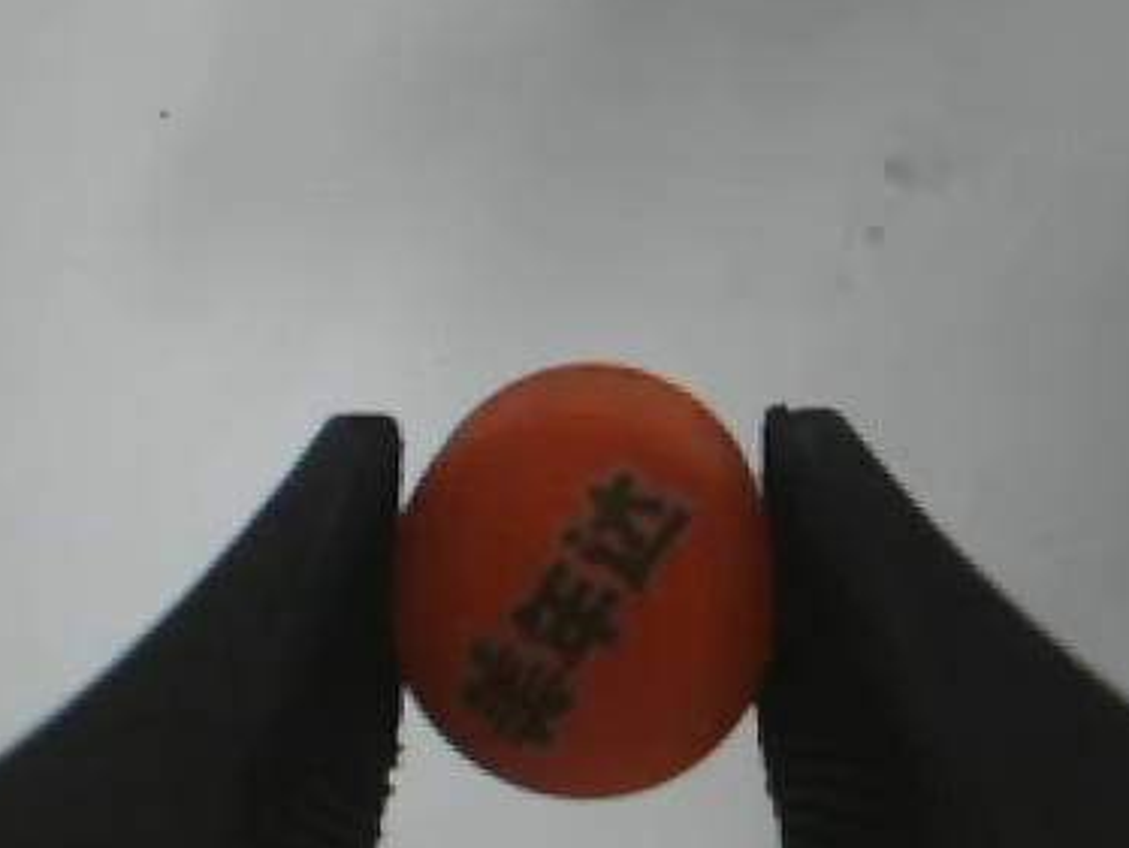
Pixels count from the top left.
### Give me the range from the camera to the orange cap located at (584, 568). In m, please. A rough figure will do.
The range from the camera to the orange cap located at (584, 568) is 0.10 metres.

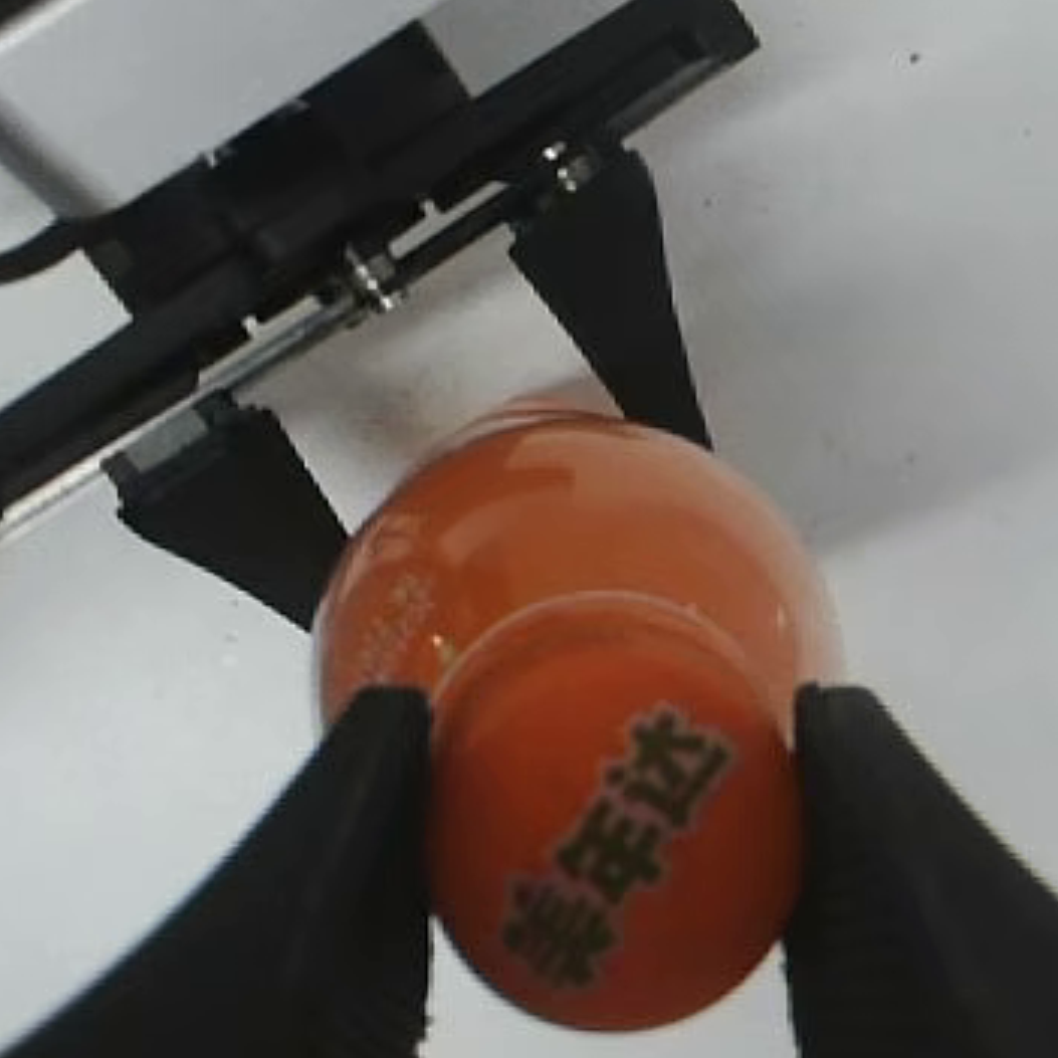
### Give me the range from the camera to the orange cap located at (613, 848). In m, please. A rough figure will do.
The range from the camera to the orange cap located at (613, 848) is 0.10 metres.

